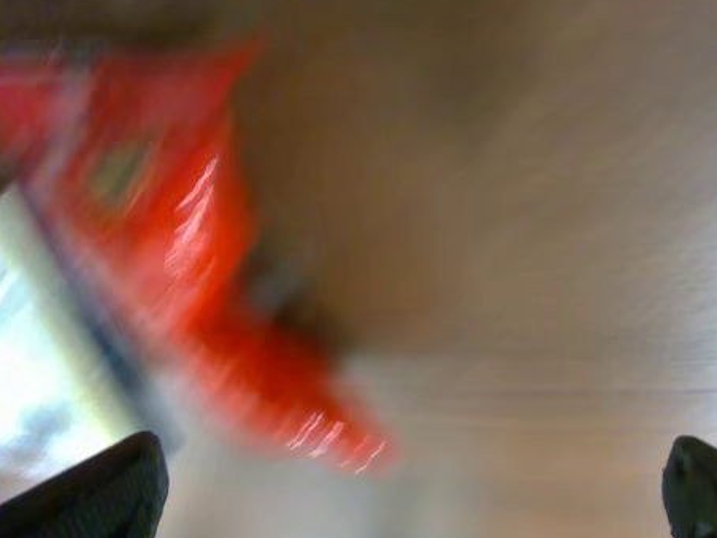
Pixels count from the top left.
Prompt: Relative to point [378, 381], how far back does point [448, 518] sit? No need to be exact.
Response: 3cm

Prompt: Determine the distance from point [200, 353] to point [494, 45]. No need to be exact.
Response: 14cm

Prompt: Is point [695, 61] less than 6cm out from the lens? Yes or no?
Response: No

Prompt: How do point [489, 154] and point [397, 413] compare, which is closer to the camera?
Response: Point [489, 154]

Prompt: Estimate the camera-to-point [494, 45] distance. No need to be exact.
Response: 13cm

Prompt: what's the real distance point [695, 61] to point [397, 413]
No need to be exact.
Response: 16cm

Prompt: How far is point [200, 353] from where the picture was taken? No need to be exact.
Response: 19cm

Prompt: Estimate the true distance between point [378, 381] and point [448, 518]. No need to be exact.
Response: 9cm

